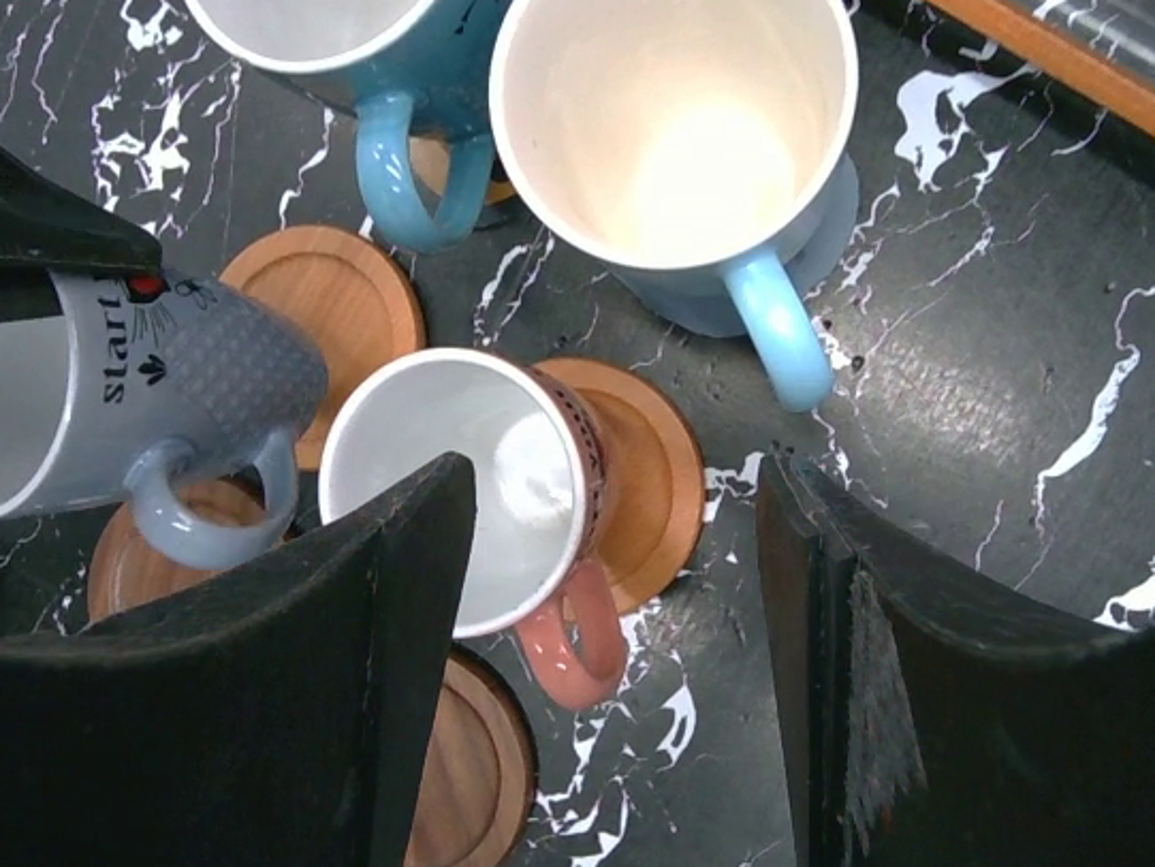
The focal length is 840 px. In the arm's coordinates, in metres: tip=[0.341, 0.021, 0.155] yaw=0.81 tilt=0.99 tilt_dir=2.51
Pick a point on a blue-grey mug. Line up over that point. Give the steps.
Blue-grey mug: pixel (137, 387)
Spot straight below the gripper: (701, 462)
Offset right in the image ≈ -0.116 m
Offset up in the image ≈ 0.018 m
Image right, in the arm's axes = (cos(yaw), sin(yaw)) = (cos(0.81), sin(0.81)) = (0.689, 0.724)
Image up, in the arm's axes = (-sin(yaw), cos(yaw)) = (-0.724, 0.689)
Move = offset right · image right + offset up · image up = -0.116 · (0.689, 0.724) + 0.018 · (-0.724, 0.689) = (-0.093, -0.072) m
Target = tip + move = (0.341, 0.021) + (-0.093, -0.072) = (0.248, -0.051) m
Distance to move = √((-0.093)² + (-0.072)²) = 0.118 m
Lined up before the move (within 0.02 m)? 0.118 ≥ 0.02, so no
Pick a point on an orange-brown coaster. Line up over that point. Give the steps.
Orange-brown coaster: pixel (654, 481)
Spot straight below the gripper: (701, 462)
Offset right in the image ≈ -0.016 m
Offset up in the image ≈ -0.007 m
Image right, in the arm's axes = (cos(yaw), sin(yaw)) = (cos(0.81), sin(0.81)) = (0.689, 0.724)
Image up, in the arm's axes = (-sin(yaw), cos(yaw)) = (-0.724, 0.689)
Move = offset right · image right + offset up · image up = -0.016 · (0.689, 0.724) + (-0.007) · (-0.724, 0.689) = (-0.006, -0.016) m
Target = tip + move = (0.341, 0.021) + (-0.006, -0.016) = (0.335, 0.005) m
Distance to move = √((-0.006)² + (-0.016)²) = 0.017 m
Lined up before the move (within 0.02 m)? 0.017 < 0.02, so yes
